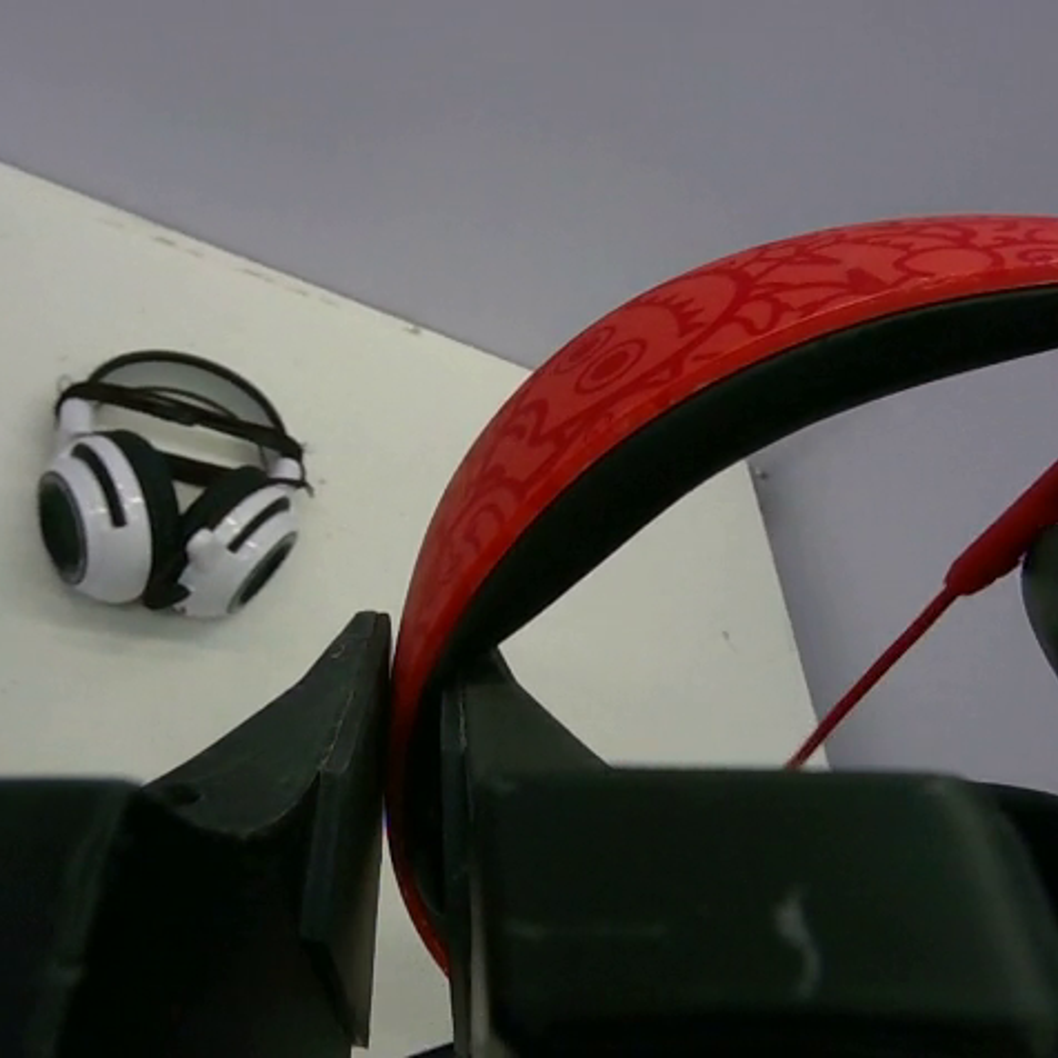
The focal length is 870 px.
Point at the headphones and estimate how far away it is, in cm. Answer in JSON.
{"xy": [121, 545], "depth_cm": 46.6}
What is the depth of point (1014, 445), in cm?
80.2
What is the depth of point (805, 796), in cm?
3.3
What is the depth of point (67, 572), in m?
0.489
